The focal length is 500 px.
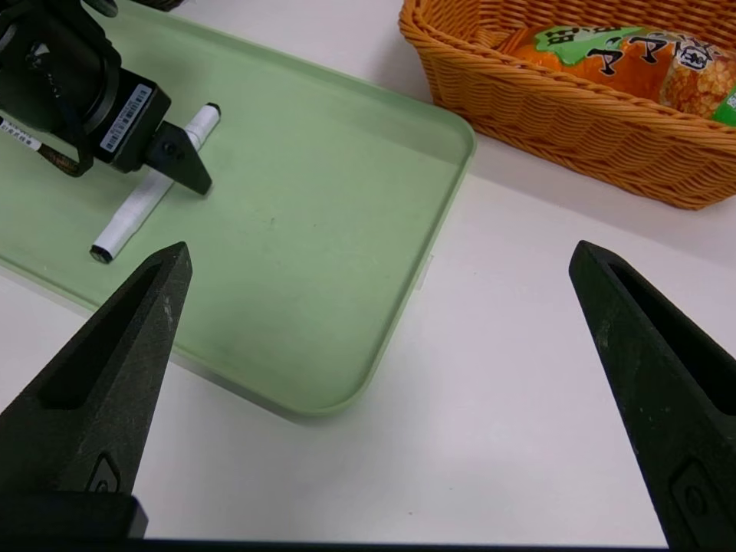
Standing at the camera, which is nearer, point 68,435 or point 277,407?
point 68,435

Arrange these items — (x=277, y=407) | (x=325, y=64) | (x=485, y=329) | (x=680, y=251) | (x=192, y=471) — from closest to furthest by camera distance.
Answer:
(x=192, y=471) → (x=277, y=407) → (x=485, y=329) → (x=680, y=251) → (x=325, y=64)

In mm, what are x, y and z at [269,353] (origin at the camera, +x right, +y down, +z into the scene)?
(-60, 46, 296)

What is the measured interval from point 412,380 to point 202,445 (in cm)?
12.6

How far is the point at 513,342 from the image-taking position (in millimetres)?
318

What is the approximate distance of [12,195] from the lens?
1.098 ft

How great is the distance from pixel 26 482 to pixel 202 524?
218mm

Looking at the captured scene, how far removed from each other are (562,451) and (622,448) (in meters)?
0.036

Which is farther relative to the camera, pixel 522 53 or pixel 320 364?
pixel 522 53

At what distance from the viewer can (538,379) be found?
1.007 feet

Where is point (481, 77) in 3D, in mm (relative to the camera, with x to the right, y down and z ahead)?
(76, -134, 341)

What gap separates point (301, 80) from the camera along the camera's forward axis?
0.424m

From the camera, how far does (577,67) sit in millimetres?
368

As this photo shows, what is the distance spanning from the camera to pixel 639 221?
38.0 cm

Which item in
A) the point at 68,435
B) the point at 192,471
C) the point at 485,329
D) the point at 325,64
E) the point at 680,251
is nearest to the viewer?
the point at 68,435

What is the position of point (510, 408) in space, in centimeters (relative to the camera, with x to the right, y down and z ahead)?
(8.3, 7.7, 29.6)

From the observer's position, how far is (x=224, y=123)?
0.390 meters

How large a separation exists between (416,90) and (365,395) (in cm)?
27.4

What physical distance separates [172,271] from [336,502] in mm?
195

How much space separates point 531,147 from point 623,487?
24.8 cm

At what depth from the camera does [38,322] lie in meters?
0.292

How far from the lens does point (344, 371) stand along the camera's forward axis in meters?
0.295

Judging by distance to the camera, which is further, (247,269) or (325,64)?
(325,64)
